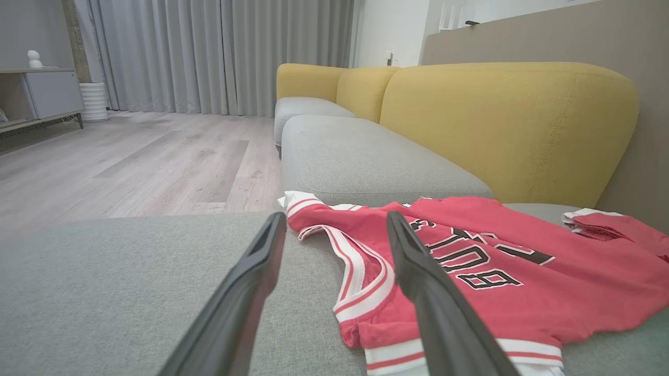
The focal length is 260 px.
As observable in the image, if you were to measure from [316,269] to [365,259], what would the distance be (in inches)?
2.10

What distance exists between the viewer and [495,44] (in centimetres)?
112.5

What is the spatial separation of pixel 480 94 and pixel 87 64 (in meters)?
3.300

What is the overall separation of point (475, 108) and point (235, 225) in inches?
33.37

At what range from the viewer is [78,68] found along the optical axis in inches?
88.01

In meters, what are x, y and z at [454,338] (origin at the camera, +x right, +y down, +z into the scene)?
(0.028, 0.033, 0.059)

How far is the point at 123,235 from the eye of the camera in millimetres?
322

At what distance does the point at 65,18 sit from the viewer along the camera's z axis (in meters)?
2.134

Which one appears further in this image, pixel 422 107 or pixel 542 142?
pixel 422 107

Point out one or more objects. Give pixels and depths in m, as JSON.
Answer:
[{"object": "jersey", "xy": [470, 245], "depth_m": 0.299}]

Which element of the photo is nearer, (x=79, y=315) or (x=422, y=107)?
(x=79, y=315)

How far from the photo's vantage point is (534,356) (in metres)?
0.188

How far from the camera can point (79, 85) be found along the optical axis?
2.039m

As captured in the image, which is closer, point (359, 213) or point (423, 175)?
point (359, 213)

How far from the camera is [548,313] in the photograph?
22.6 cm

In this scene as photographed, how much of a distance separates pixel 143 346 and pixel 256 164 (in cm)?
158.4

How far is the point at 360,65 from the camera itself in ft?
9.439

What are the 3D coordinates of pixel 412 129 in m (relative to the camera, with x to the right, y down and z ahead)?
(0.372, -0.337, 1.227)
